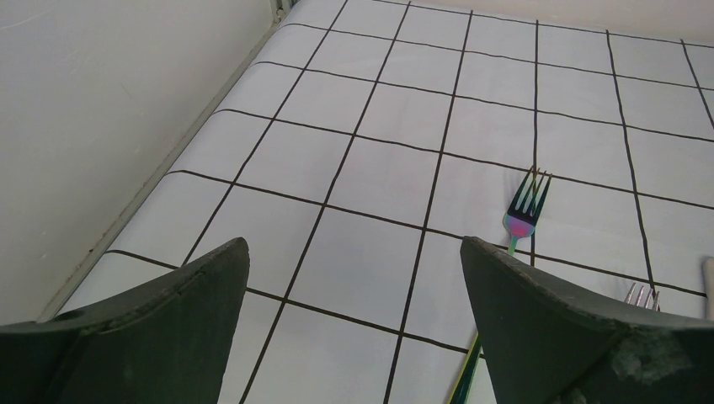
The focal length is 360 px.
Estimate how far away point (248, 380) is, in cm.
22.0
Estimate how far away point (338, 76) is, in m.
0.390
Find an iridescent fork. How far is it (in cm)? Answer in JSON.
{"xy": [526, 204], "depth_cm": 29.1}
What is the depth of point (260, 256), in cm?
26.8
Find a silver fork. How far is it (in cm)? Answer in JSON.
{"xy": [652, 295], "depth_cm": 24.9}
